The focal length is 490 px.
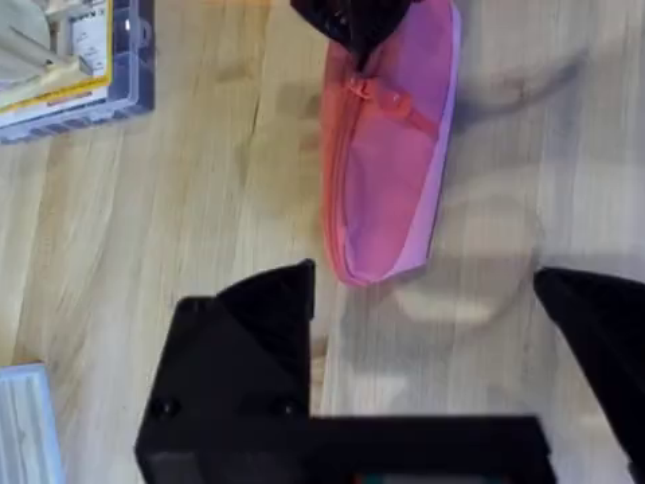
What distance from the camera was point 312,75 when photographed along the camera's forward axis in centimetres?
41.2

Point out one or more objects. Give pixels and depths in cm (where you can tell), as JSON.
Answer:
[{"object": "bag", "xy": [389, 148], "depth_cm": 31.1}, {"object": "clear plastic box", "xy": [131, 84]}]

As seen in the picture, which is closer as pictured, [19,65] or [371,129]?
[371,129]

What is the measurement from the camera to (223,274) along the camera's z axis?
1.355 ft

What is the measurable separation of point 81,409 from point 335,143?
0.34 metres

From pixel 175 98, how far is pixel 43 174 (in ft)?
0.55

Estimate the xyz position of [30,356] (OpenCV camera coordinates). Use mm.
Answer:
(-283, 111, 469)

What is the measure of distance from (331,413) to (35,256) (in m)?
0.34

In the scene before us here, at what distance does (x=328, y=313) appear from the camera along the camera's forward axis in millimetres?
379

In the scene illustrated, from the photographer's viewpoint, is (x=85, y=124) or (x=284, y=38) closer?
(x=284, y=38)

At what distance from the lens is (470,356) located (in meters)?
0.34

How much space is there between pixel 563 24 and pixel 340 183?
0.21m

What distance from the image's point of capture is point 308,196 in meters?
0.40

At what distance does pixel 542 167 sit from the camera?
0.35 m

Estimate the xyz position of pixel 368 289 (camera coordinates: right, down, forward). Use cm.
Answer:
(3.5, 3.6, 37.1)

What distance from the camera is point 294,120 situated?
411 mm

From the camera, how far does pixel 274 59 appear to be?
42.5 cm

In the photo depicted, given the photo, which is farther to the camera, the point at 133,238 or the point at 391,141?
the point at 133,238
